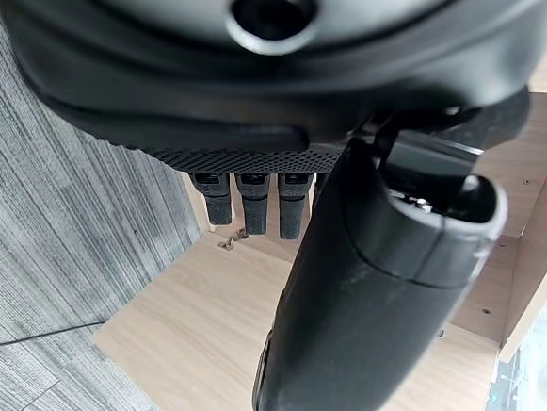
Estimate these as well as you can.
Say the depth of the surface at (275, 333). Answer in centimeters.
I'd estimate 7.2cm.
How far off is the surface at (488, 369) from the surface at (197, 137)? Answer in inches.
Around 21.3in, point to point.
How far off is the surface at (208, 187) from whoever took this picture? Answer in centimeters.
It's 13.7cm away.
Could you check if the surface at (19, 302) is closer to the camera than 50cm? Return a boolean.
False
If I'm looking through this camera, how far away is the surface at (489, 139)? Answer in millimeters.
About 50mm from the camera.
